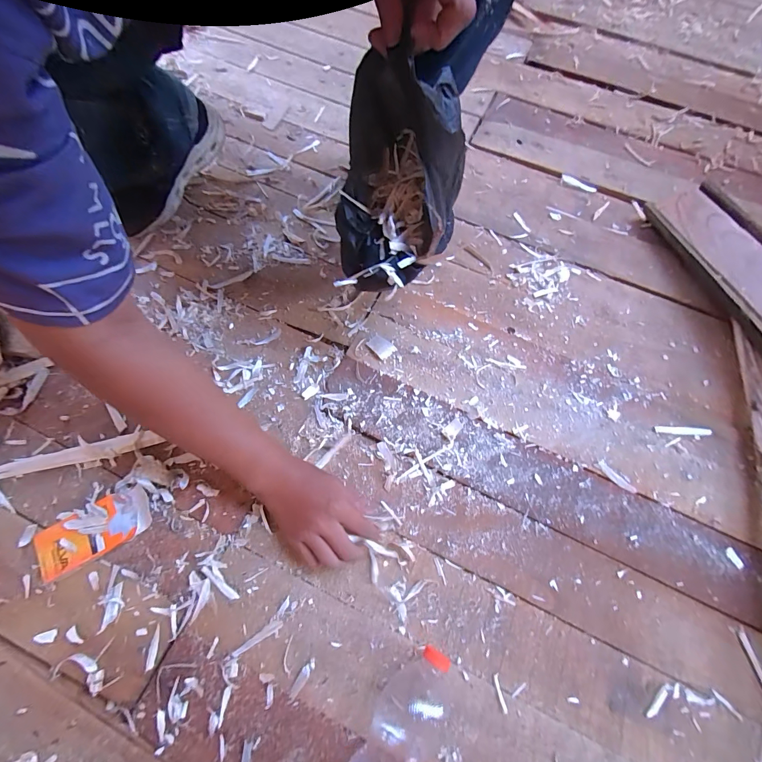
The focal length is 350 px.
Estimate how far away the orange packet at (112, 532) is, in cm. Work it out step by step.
Edges: (36, 561), (148, 500)
Actual size ~ 14.3 cm
Size in the image = sqrt((148 - 36)**2 + (561 - 500)**2) = 128 px
Depth = focal length * actual size / size in the image = 350 * 14.3 / 128 = 39.1 cm
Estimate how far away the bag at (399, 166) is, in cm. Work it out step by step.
Edges: (408, 42), (371, 292)
Actual size ~ 24.7 cm
Size in the image = sqrt((408 - 371)**2 + (292 - 42)**2) = 253 px
Depth = focal length * actual size / size in the image = 350 * 24.7 / 253 = 34.2 cm
